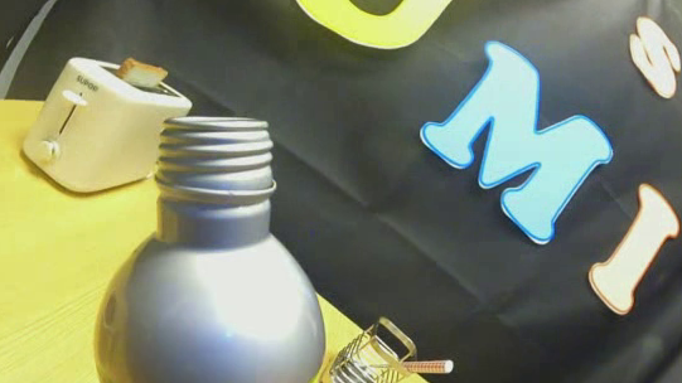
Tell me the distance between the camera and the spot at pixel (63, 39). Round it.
78 cm
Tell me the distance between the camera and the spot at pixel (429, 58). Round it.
73 cm
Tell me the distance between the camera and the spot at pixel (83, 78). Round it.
42 cm
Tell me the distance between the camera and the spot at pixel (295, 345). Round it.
9 cm
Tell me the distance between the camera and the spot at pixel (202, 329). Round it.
8 cm
